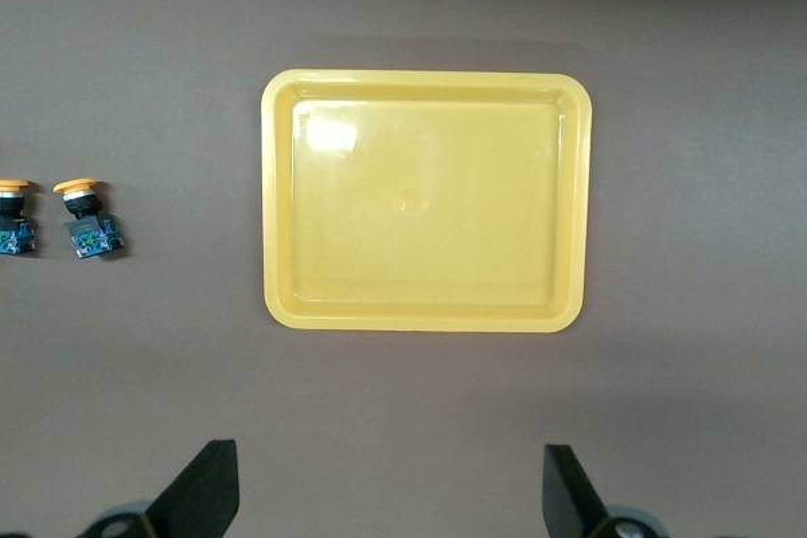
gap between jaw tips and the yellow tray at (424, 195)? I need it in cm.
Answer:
41.9 centimetres.
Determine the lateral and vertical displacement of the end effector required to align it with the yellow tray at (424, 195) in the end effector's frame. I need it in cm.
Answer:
0.9 centimetres right, 8.8 centimetres up.
